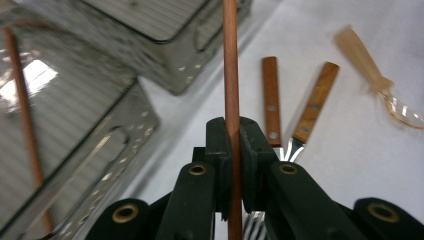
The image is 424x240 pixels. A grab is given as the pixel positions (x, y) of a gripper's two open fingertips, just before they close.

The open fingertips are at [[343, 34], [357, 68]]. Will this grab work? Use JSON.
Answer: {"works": false, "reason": "finger_hits_object"}

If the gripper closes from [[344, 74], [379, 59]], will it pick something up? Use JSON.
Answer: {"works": true}

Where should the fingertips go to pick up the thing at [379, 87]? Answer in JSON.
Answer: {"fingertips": [[346, 74], [376, 58]]}

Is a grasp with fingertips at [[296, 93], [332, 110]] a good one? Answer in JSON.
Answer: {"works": true}

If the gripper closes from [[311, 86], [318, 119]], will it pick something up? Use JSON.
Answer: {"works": false, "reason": "too_narrow"}

